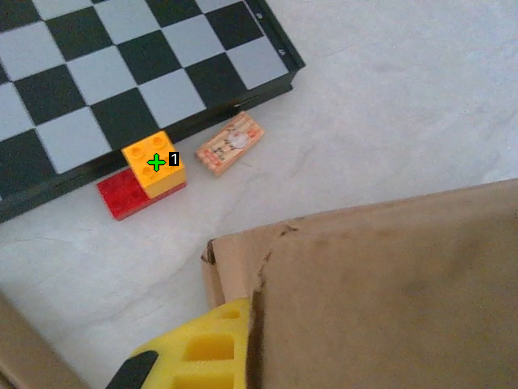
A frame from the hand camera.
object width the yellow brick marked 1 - 3.3 centimeters
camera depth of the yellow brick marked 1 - 22.2 centimeters
